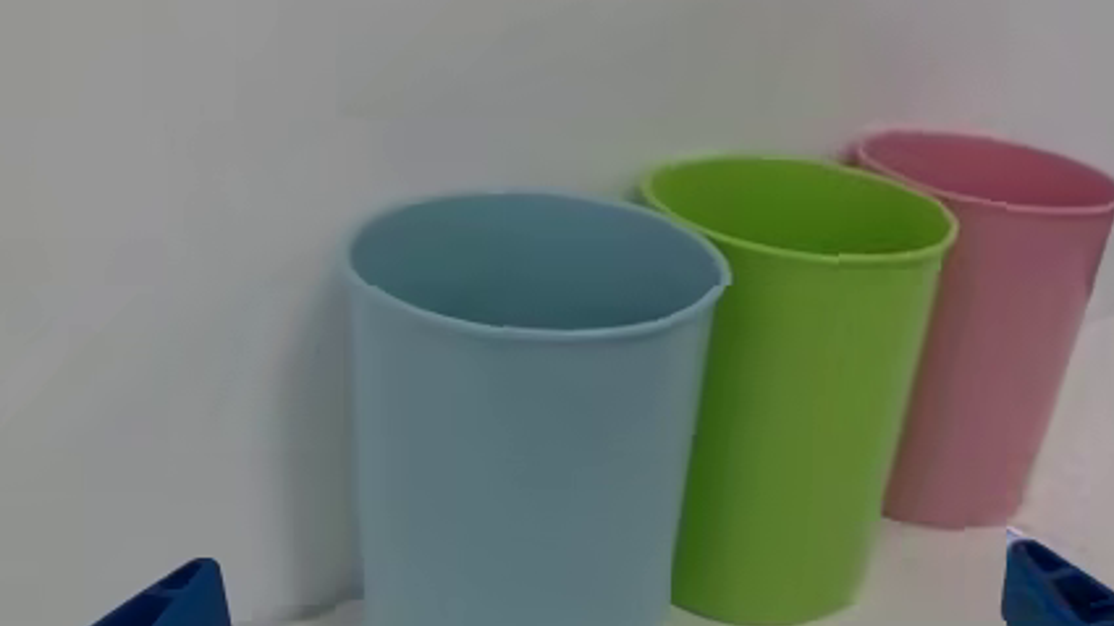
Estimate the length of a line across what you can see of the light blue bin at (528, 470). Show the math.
True size ≈ 14.5 cm
Edges: (355, 478), (685, 478)
Size in the image = 685 − 355 = 330 px
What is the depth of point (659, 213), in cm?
50.5
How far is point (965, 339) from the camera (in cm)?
61.3
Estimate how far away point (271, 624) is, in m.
0.54
